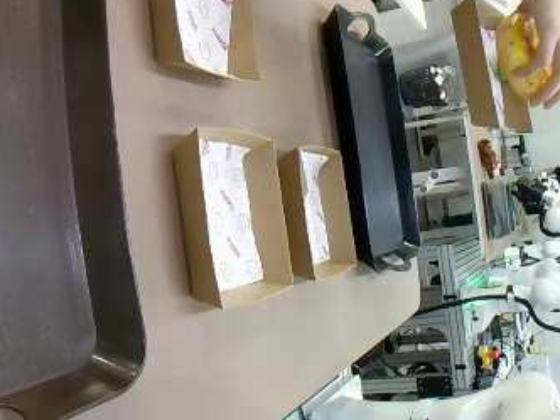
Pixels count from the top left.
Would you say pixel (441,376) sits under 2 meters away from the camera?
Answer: No
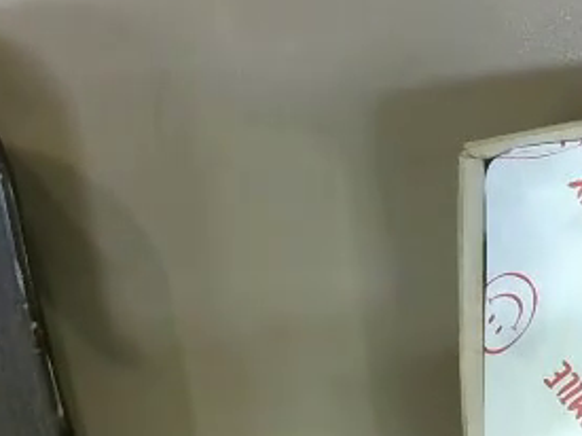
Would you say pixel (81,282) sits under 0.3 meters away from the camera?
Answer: Yes
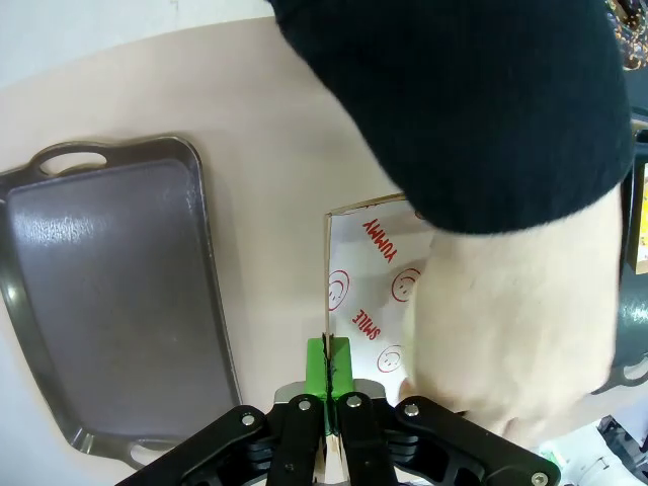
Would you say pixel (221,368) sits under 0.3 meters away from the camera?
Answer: No
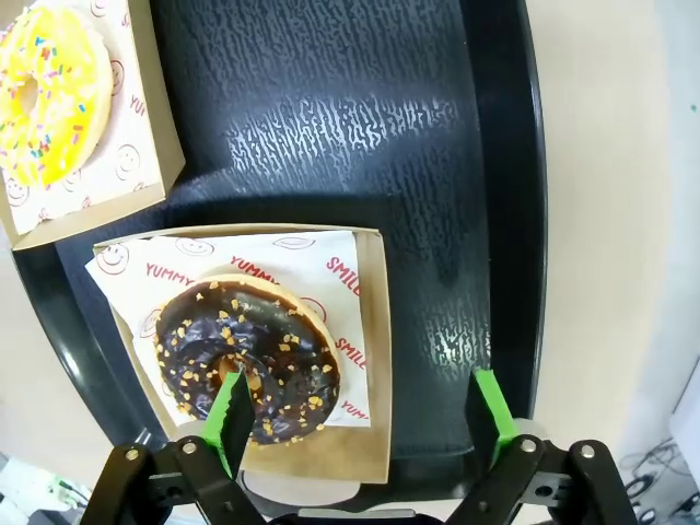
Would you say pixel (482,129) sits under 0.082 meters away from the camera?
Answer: No
